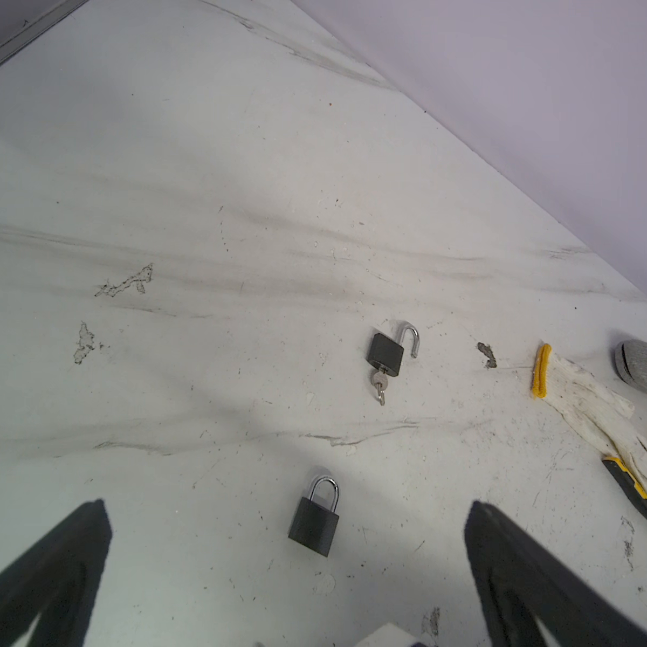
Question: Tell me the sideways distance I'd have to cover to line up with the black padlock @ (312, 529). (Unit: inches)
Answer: right 0.7 in

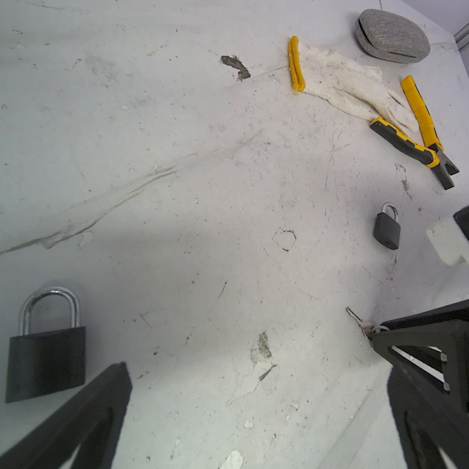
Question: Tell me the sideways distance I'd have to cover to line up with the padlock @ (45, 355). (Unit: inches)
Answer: left 4.3 in

